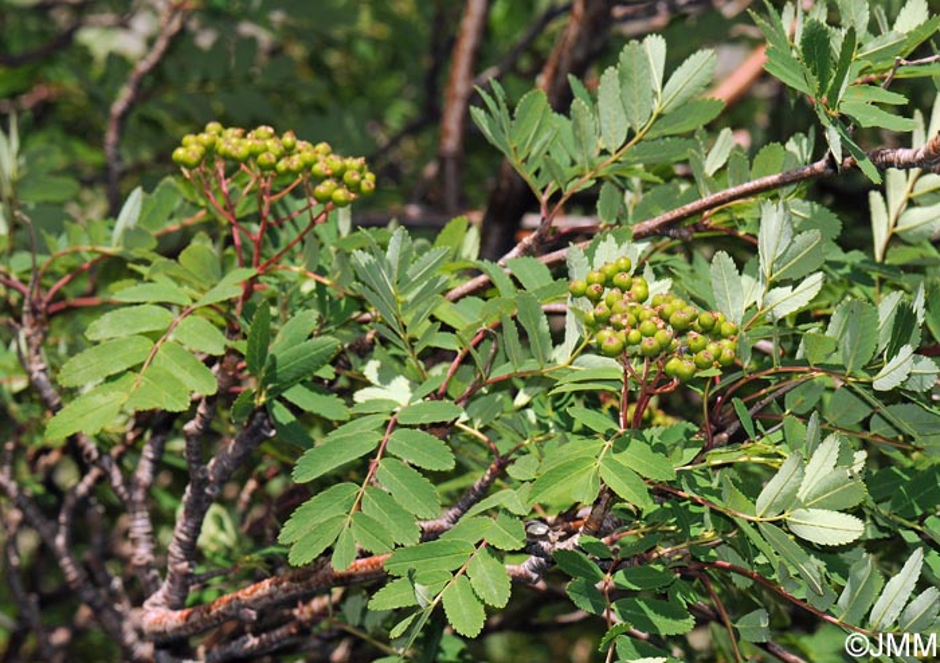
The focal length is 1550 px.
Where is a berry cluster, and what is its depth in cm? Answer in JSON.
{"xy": [281, 160], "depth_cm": 63.0}
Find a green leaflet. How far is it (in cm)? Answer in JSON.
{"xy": [105, 360], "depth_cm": 59.5}
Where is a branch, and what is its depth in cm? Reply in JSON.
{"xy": [257, 597], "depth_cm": 63.2}
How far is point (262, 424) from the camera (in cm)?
62.6
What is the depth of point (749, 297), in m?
0.577
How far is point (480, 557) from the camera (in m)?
0.559
